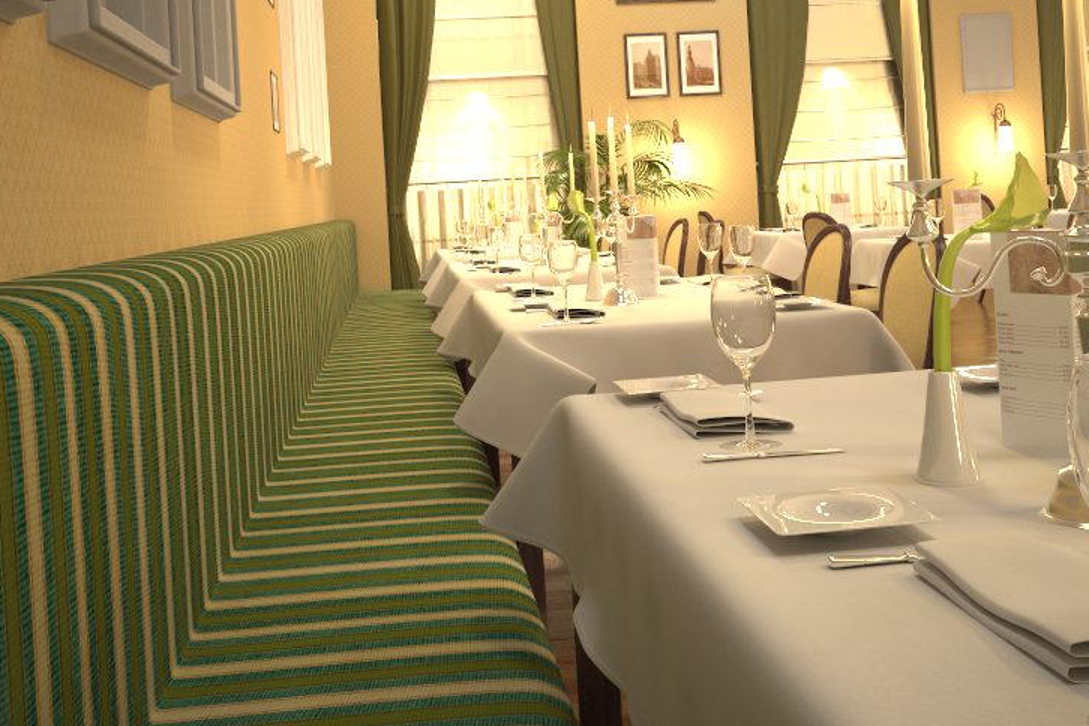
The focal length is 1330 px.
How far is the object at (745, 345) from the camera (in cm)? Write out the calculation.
Endpoints: (744, 274), (745, 453)
Real span: about 24.1 cm
Span in the image = sqrt((745 - 744)^2 + (453 - 274)^2) = 179 px
Depth = focal length * real span / span in the image = 1330 * 24.1 / 179 = 179.1 cm
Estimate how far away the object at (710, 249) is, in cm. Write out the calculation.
Endpoints: (715, 220), (707, 282)
Real span: about 22.1 cm
Span in the image = sqrt((715 - 707)^2 + (282 - 220)^2) = 63 px
Depth = focal length * real span / span in the image = 1330 * 22.1 / 63 = 466.6 cm
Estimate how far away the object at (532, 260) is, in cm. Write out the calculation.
Endpoints: (529, 233), (534, 301)
Real span: about 24.2 cm
Span in the image = sqrt((534 - 529)^2 + (301 - 233)^2) = 68 px
Depth = focal length * real span / span in the image = 1330 * 24.2 / 68 = 473.3 cm
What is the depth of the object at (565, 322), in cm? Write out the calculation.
Endpoints: (539, 324), (599, 319)
Real span: about 16.6 cm
Span in the image = sqrt((599 - 539)^2 + (324 - 319)^2) = 60 px
Depth = focal length * real span / span in the image = 1330 * 16.6 / 60 = 368.0 cm
